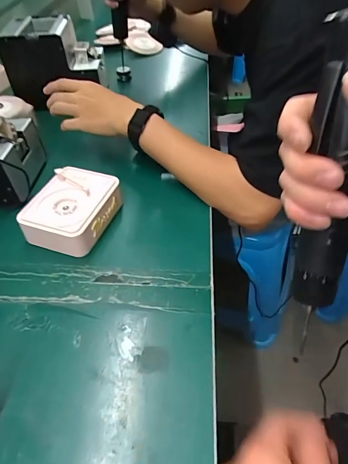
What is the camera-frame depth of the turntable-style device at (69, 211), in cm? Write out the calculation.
Edge pixels: (96, 172), (43, 248)
Physical span parallel to the image plane ≈ 13.0 cm
Apparent span = sqrt((96 - 43)^2 + (248 - 172)^2) = 93 px
Focal length ≈ 340 px
Depth = focal length * physical span / apparent span = 340 * 13.0 / 93 = 47.5 cm
